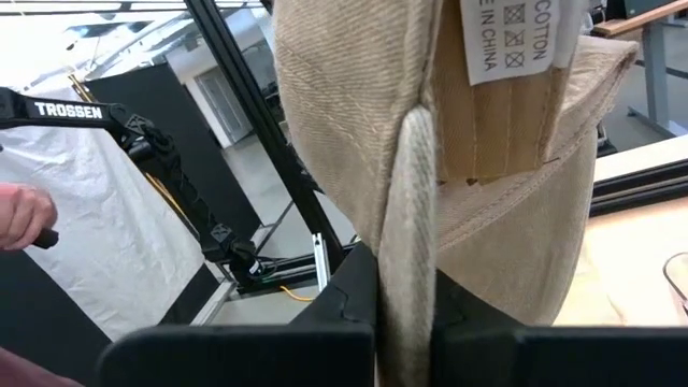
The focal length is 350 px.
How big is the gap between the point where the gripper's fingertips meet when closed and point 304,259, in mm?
727

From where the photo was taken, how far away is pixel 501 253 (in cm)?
14.7

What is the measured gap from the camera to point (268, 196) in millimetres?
4097

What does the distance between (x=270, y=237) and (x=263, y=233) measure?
0.127 m

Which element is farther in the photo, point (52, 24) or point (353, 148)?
point (52, 24)

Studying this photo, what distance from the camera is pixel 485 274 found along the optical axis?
0.480 feet

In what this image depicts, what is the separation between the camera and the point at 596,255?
0.506 metres

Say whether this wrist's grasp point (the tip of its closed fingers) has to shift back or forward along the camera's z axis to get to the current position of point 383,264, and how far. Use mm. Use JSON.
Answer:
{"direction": "back", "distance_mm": 30}

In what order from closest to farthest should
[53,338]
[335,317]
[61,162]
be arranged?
[335,317], [53,338], [61,162]

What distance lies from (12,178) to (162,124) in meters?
1.155

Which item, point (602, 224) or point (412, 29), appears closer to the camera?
point (412, 29)

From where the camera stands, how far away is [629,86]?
2702mm

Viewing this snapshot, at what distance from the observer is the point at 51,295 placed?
5.404 ft

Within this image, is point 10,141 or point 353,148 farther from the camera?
point 10,141

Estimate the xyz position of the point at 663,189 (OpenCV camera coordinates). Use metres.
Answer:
(0.499, -0.010, 0.540)

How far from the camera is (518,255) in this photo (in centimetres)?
15.2

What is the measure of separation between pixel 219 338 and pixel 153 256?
98.29 inches

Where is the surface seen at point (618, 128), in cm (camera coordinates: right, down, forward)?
(181.4, -44.8, 228.5)

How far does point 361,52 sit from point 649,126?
284.3cm

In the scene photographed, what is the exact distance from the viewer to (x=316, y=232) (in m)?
0.701

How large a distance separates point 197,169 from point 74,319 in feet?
4.656

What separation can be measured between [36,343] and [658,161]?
2.266 metres

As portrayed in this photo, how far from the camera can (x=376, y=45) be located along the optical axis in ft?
0.242

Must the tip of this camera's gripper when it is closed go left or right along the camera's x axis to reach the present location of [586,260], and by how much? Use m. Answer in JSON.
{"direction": "right", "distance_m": 0.343}

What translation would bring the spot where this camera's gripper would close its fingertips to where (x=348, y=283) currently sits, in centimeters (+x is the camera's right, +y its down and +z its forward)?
(-1.0, 0.0, -3.4)

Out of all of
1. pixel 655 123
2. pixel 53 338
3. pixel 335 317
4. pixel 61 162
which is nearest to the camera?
pixel 335 317

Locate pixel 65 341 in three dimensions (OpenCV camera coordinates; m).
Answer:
(-1.338, 0.694, 1.644)
